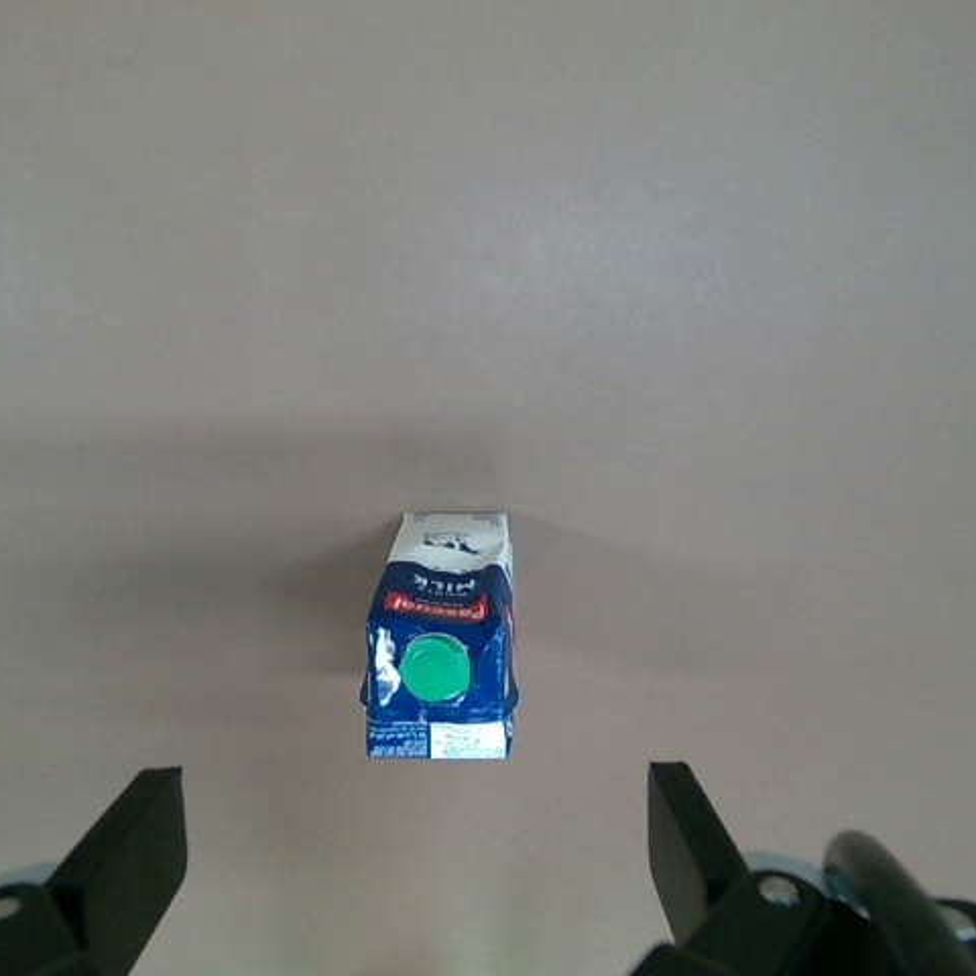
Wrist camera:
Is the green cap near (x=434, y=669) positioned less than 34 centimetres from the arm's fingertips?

Yes.

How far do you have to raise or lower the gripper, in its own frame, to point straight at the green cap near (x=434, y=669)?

5.1 centimetres down.

